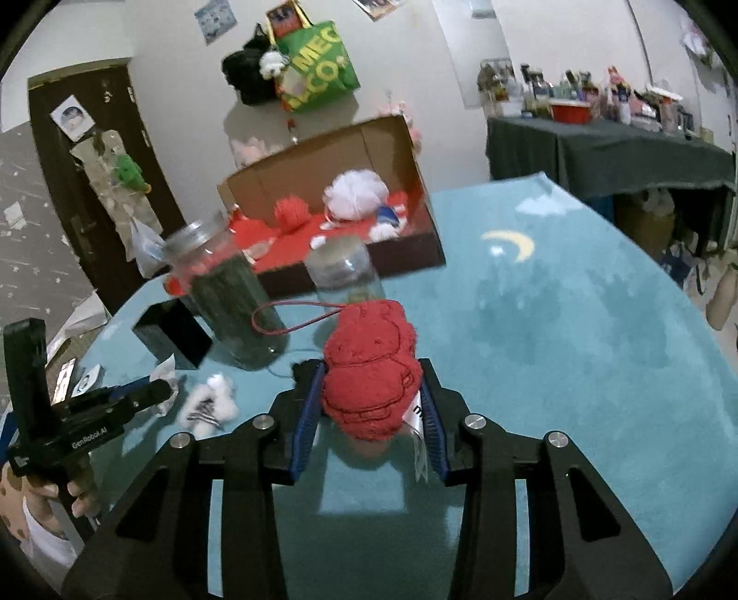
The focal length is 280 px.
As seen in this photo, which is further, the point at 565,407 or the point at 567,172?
the point at 567,172

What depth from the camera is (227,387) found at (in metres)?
0.193

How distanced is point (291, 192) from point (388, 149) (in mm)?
187

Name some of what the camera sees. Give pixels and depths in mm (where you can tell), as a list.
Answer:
- green-filled jar (231,300): 186 mm
- clear jar (344,273)
- red plush toy (369,379): 97 mm

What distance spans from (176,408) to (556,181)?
2.903 ft

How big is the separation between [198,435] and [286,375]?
0.279ft

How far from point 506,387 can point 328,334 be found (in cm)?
14.1

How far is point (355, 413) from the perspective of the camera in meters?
0.095

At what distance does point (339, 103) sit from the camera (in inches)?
42.52

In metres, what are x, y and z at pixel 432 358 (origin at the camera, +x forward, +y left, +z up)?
(0.177, -0.043, -0.041)

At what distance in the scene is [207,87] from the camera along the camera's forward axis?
1.019 metres

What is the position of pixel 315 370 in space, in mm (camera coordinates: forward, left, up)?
(104, 19, -28)

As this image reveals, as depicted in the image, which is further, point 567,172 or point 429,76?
point 429,76

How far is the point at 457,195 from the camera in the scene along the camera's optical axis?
1.305 feet

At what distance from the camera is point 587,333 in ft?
0.470

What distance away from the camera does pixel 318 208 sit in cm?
49.2

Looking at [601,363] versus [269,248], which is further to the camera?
[269,248]

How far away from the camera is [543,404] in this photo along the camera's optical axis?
0.403 ft
